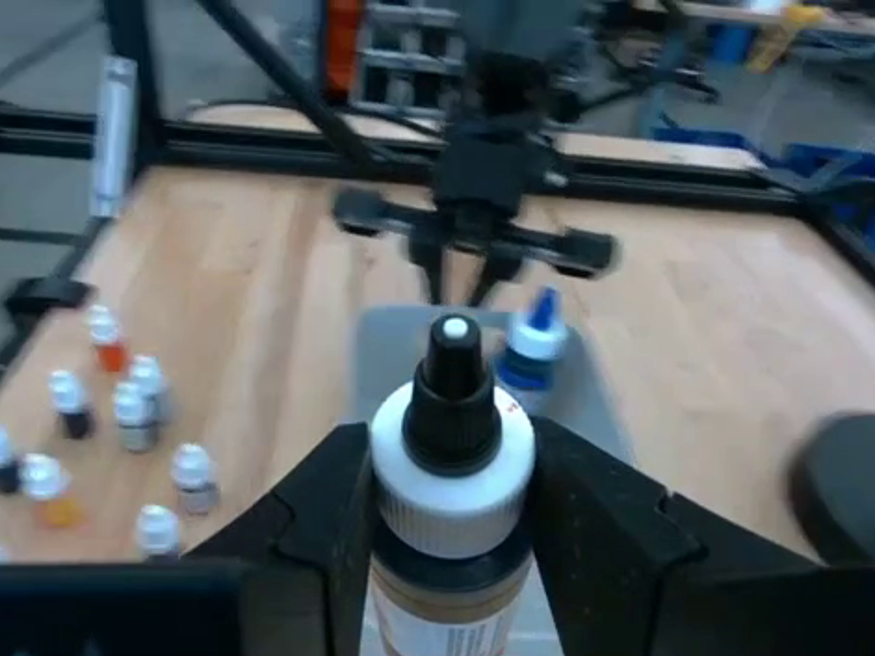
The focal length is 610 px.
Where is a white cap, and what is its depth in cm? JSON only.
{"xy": [156, 526], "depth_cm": 28.4}
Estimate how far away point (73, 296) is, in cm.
45.2
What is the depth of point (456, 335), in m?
0.084
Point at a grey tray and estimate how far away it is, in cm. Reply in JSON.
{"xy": [396, 354], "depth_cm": 32.9}
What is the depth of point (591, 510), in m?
0.076
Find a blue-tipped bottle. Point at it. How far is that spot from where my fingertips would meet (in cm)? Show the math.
Where the fingertips would meet: at (447, 440), depth ≈ 10.9 cm
Blue-tipped bottle: at (537, 333), depth ≈ 31.5 cm
Forward = object depth − fingertip depth = 31.5 − 10.9 = 20.6 cm
Right of the fingertips ≈ 6.7 cm
Down from the fingertips ≈ -2.1 cm
Total distance = √(forward² + right² + down²) = √(20.6² + 6.7² + (-2.1)²) = 21.8 cm
